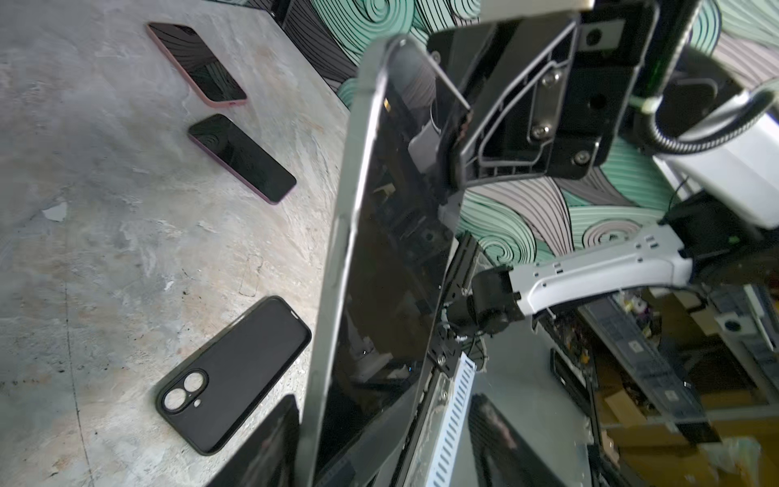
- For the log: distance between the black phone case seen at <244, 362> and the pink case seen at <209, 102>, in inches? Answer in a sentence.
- The direct distance between the black phone case seen at <244, 362> and the pink case seen at <209, 102> works out to 14.5 in.
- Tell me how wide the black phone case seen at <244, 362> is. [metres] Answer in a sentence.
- The black phone case seen at <244, 362> measures 0.076 m across.
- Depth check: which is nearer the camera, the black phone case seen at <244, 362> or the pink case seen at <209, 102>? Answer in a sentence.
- Between the black phone case seen at <244, 362> and the pink case seen at <209, 102>, the lens is nearest to the black phone case.
